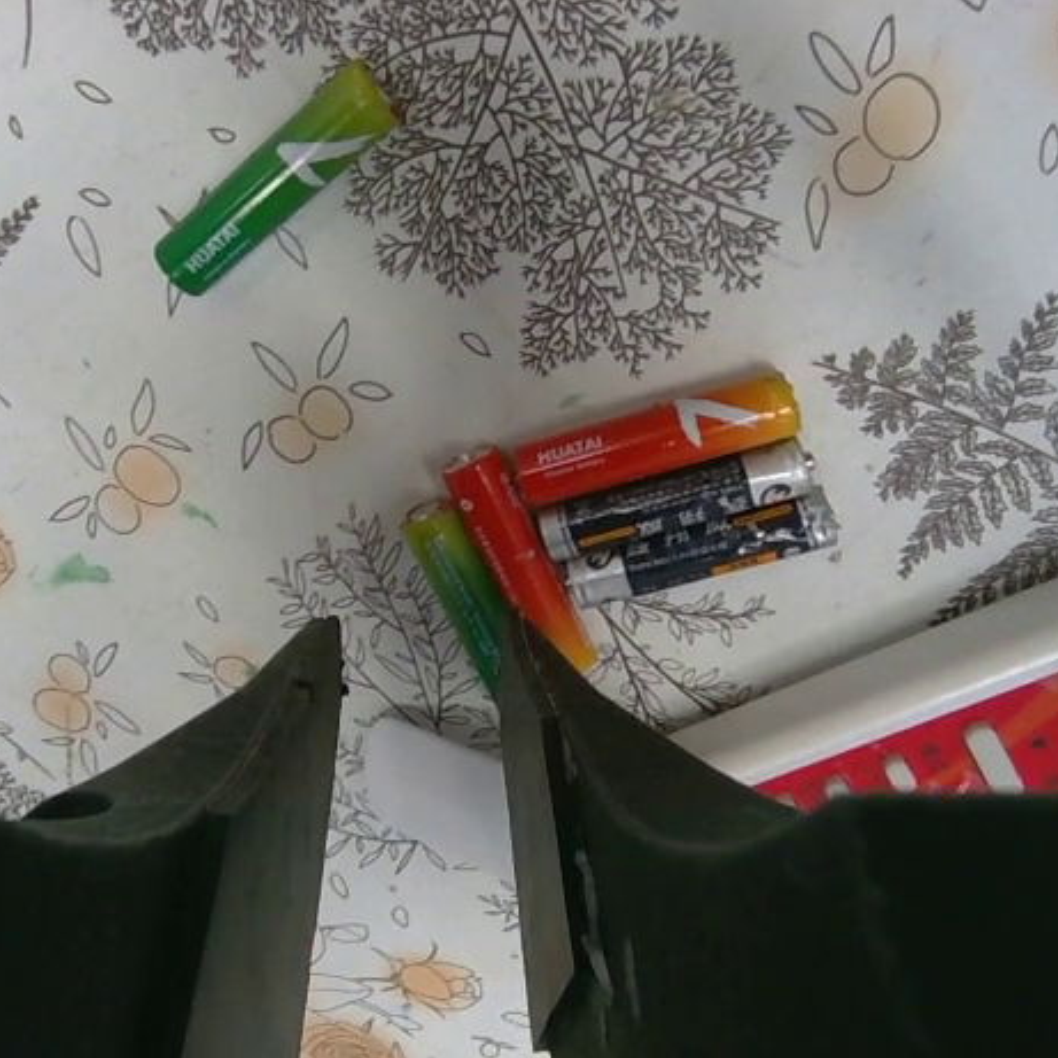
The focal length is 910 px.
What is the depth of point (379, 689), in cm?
17.5
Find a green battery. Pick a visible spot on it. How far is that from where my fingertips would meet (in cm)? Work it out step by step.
Where the fingertips would meet: pixel (419, 635), depth ~ 14.9 cm
Green battery: pixel (322, 141), depth ~ 12.7 cm
Ahead = object depth - fingertip depth = 12.7 - 14.9 = -2.2 cm
Right of the fingertips ~ -1.3 cm
Down from the fingertips ~ -7.3 cm
Straight-line distance = sqrt(ahead**2 + right**2 + down**2) = sqrt((-2.2)**2 + (-1.3)**2 + (-7.3)**2) = 7.7 cm
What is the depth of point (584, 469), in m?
0.141
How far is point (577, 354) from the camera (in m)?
0.143
